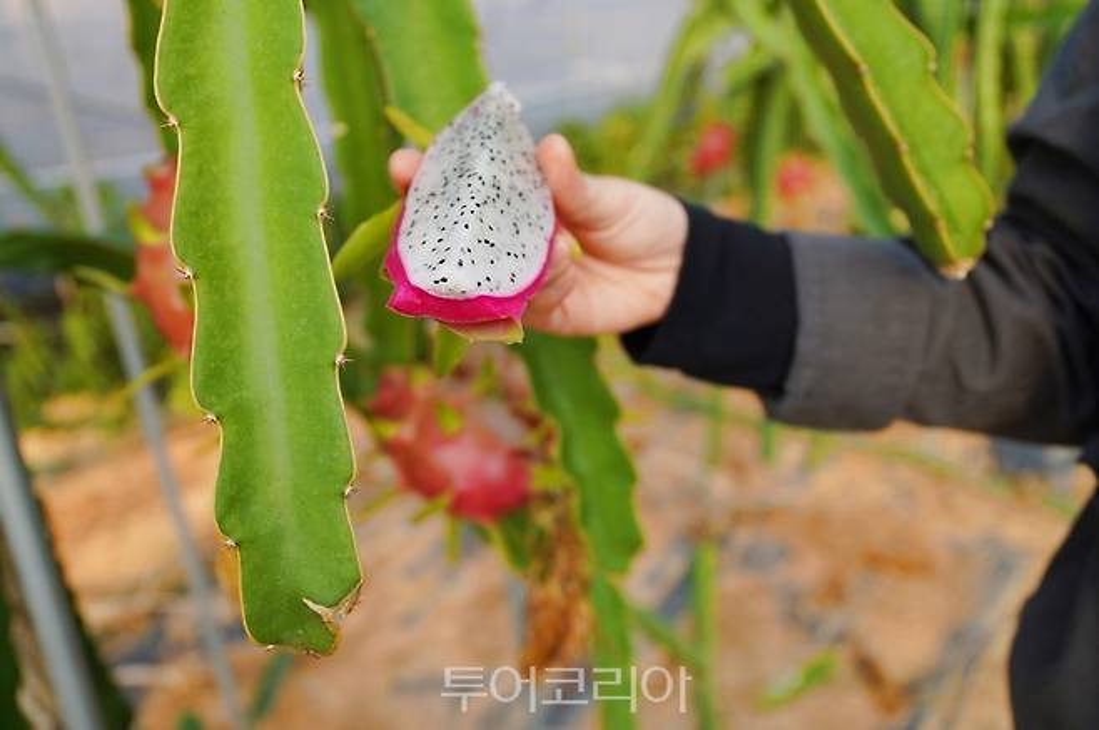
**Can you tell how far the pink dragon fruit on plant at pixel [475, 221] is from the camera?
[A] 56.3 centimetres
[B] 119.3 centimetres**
[A] 56.3 centimetres

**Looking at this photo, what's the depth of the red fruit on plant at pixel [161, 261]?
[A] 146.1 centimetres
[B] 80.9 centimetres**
[B] 80.9 centimetres

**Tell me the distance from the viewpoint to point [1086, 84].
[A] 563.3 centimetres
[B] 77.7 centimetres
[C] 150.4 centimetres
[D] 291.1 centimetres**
[B] 77.7 centimetres

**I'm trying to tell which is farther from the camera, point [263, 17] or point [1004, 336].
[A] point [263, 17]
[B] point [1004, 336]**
[B] point [1004, 336]

